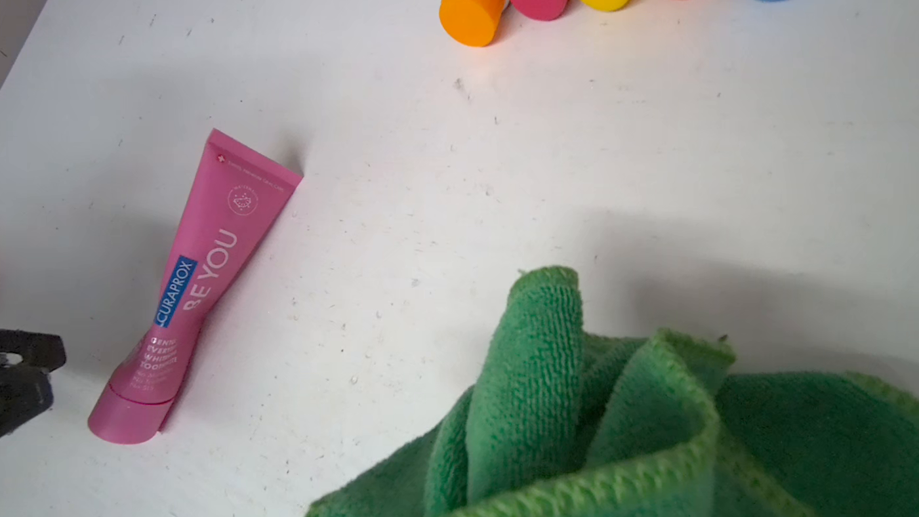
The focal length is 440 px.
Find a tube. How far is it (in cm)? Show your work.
Position in the image: (241, 191)
Opposite edges: (101, 437), (257, 153)
Span in the image = √((257 − 101)² + (437 − 153)²) = 324 px
Actual span ≈ 14.0 cm
Depth = focal length × actual span ÷ span in the image = 440 × 14.0 ÷ 324 = 19.0 cm
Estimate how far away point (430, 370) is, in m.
0.166
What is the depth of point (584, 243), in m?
0.151
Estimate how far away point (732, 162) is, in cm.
13.7
